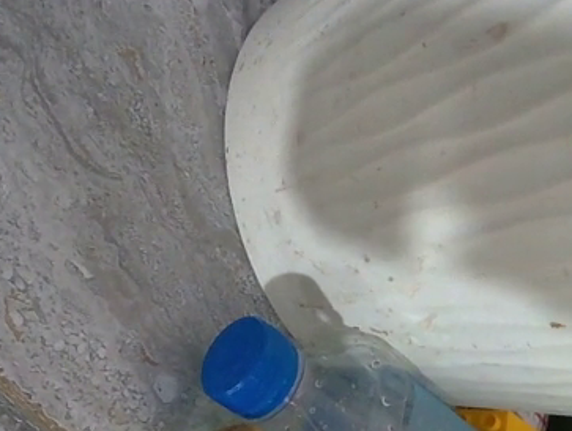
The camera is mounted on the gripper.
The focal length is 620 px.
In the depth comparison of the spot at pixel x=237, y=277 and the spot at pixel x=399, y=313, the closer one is the spot at pixel x=399, y=313.
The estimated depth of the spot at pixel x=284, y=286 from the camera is twenty-five centimetres.
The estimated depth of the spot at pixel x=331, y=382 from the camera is twenty-one centimetres.
